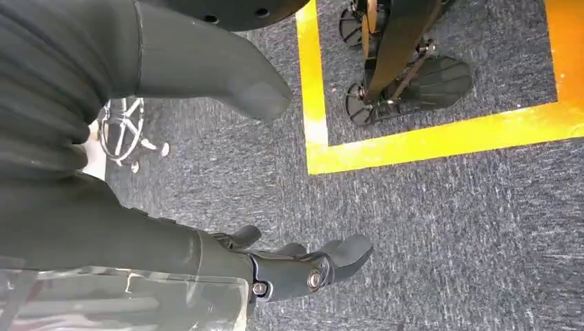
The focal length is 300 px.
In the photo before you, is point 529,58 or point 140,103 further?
point 140,103

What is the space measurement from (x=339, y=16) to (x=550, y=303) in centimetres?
71.5

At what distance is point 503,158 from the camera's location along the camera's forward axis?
1.730 feet

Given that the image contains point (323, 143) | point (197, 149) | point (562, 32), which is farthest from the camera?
point (197, 149)

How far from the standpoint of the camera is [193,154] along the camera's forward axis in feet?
3.283

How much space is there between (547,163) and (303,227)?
0.497 meters

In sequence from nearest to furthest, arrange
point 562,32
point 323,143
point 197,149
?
point 562,32 < point 323,143 < point 197,149

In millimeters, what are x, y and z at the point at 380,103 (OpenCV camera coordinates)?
(188, -136, 635)

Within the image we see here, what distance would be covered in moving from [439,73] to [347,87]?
0.201m

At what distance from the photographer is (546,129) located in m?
0.497

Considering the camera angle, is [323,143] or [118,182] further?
[118,182]

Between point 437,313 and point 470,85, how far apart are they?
437mm

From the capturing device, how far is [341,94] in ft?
2.353

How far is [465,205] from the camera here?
1.817 feet

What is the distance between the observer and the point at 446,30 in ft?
1.958

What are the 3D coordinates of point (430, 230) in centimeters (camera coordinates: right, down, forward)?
(27.1, 12.4, 58.4)

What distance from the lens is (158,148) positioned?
1114 millimetres

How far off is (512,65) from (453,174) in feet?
0.721

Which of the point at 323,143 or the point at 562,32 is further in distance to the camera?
the point at 323,143

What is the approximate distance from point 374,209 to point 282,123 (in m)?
0.337

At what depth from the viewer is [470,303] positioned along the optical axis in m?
0.534

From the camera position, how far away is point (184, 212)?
100.1cm

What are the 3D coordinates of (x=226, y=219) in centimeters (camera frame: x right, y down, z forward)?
(-19.6, 15.5, 89.3)
